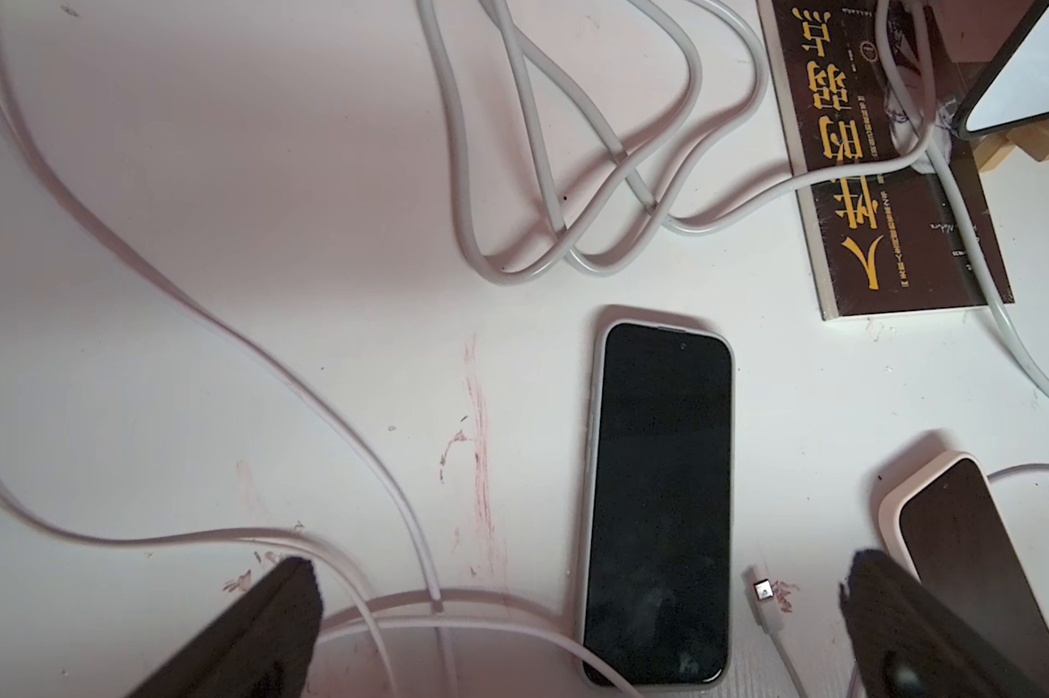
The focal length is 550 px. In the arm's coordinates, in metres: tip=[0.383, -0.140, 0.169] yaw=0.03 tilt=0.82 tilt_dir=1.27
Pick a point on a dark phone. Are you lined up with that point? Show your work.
Dark phone: at (657, 502)
Spot straight below the gripper: (469, 500)
Gap right in the picture ≈ 0.084 m
Gap up in the picture ≈ -0.004 m
Picture right, in the arm's axes = (cos(yaw), sin(yaw)) = (cos(0.03), sin(0.03)) = (1.000, 0.030)
Picture up, in the arm's axes = (-sin(yaw), cos(yaw)) = (-0.030, 1.000)
Move = gap right * picture right + gap up * picture up = 0.084 * (1.000, 0.030) + (-0.004) * (-0.030, 1.000) = (0.084, -0.001) m
New position = tip + move = (0.383, -0.140) + (0.084, -0.001) = (0.467, -0.141) m
Distance to move = sqrt(0.084^2 + (-0.001)^2) = 0.084 m
Lined up (within 0.02 m)? 0.084 >= 0.02, so no
